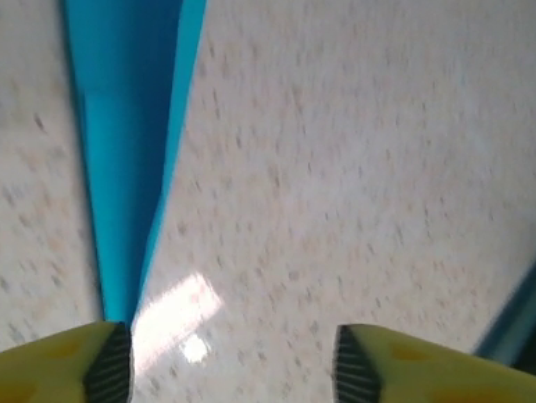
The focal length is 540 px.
end effector to the paper plane located at (135,56) axial (mm): 128
lateral correction for the paper plane located at (135,56) (mm; count left as positive): 37
the paper plane located at (135,56) offset above or below gripper aim (wrist camera) (mm; use signs: + is up): 13
